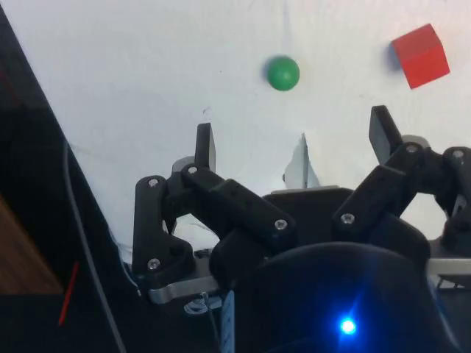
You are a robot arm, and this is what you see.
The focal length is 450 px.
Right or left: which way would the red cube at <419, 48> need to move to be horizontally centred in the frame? left
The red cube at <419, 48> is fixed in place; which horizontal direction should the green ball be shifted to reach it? right
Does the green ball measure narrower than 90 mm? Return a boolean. true
